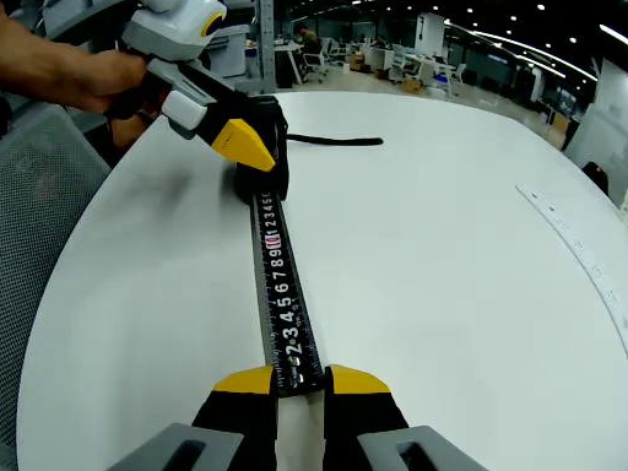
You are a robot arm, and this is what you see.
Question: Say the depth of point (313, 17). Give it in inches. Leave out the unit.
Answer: 163.0

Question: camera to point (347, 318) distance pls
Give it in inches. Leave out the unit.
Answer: 5.9

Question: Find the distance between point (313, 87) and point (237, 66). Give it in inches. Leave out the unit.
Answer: 108.4

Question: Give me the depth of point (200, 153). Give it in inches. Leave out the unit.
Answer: 12.1

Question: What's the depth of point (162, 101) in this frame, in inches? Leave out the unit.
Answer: 6.4

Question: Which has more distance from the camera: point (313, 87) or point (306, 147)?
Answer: point (313, 87)

